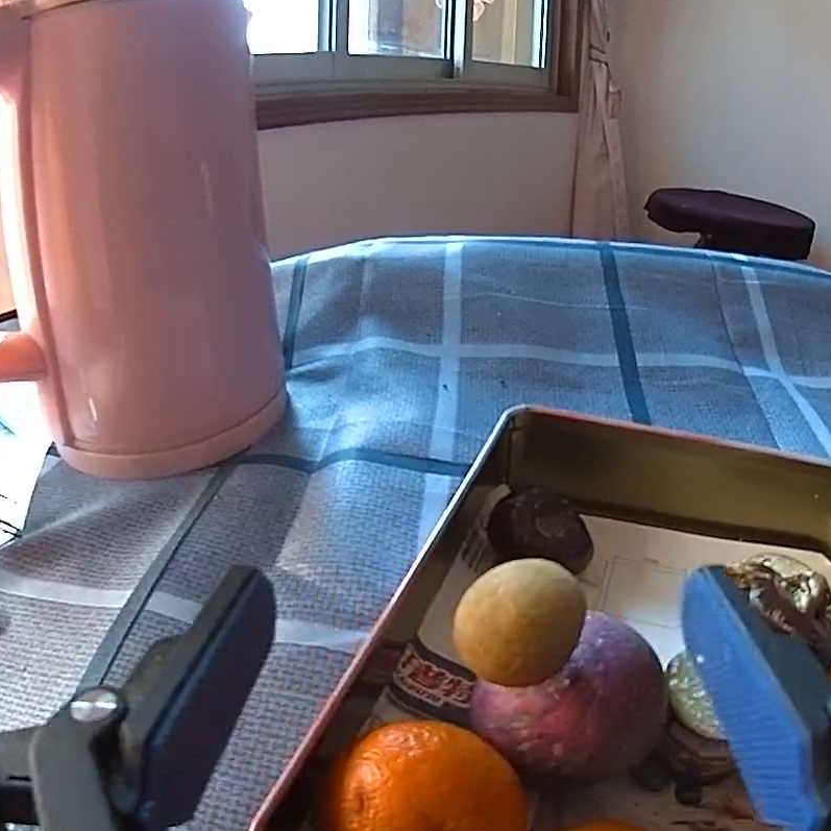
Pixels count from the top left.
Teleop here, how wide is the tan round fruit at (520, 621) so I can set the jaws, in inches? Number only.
1.0
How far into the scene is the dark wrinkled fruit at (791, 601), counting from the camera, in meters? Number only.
0.173
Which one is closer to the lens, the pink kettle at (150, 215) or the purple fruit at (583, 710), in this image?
purple fruit
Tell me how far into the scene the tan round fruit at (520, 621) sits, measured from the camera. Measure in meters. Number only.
0.121
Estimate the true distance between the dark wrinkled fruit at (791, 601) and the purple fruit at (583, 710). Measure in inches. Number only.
3.3
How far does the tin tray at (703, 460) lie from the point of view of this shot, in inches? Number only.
9.4
